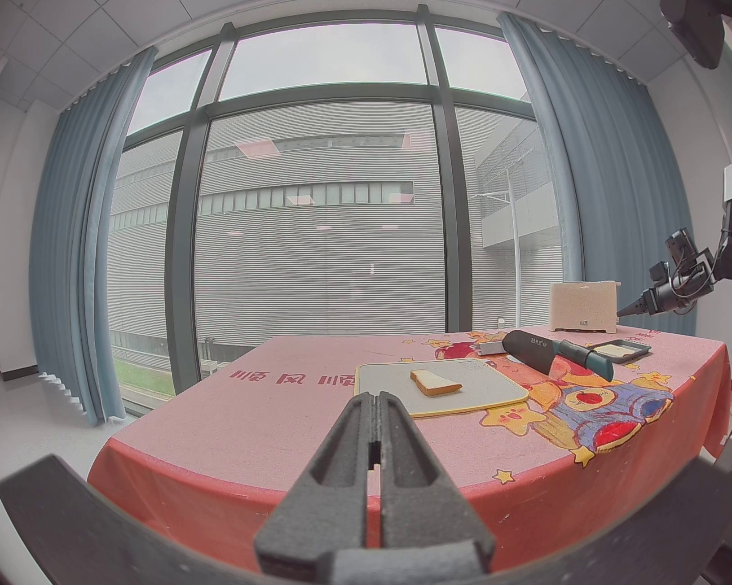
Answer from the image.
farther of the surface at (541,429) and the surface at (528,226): The surface at (528,226)
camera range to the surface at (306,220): 45.1 inches
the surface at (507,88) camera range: 41.3 inches
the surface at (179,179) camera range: 38.4 inches
